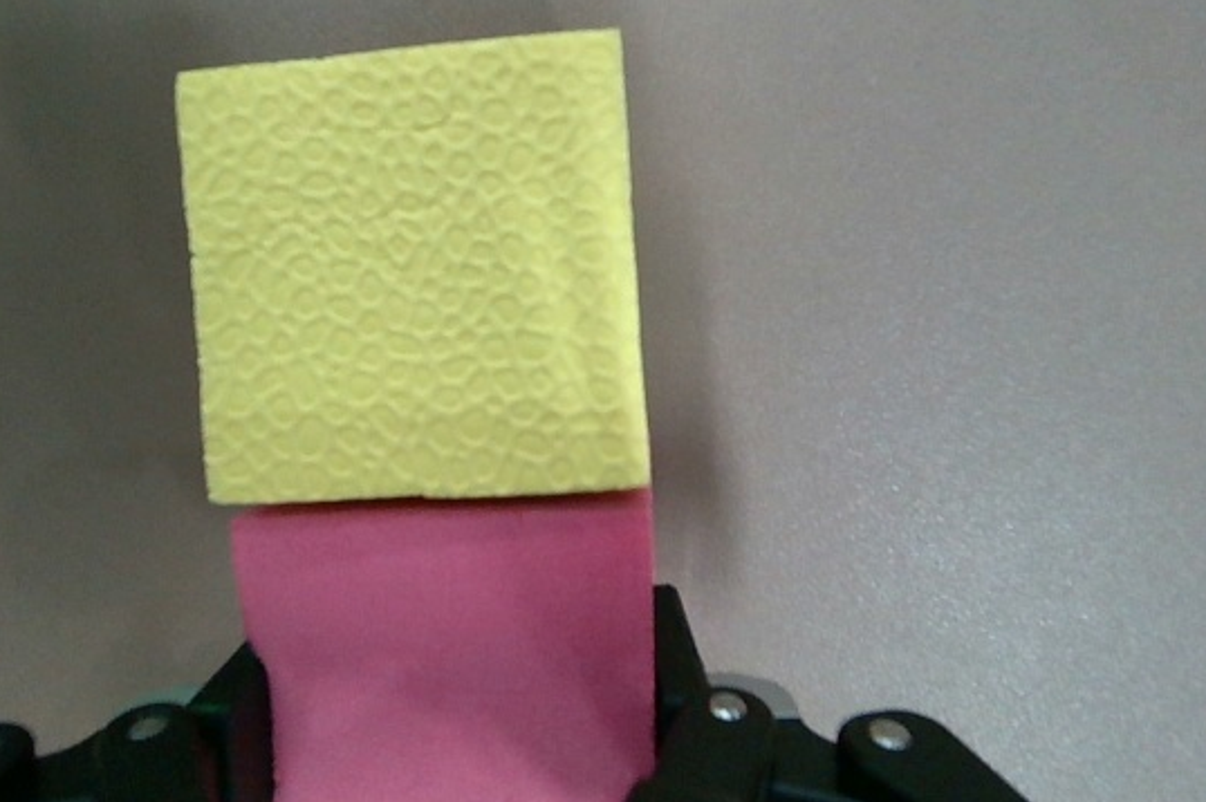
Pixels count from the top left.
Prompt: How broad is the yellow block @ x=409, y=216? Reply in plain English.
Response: Around 60 mm across.

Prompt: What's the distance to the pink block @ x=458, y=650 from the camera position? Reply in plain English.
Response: Somewhere near 117 mm.

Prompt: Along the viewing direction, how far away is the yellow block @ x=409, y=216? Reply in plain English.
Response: 115 mm from the camera.

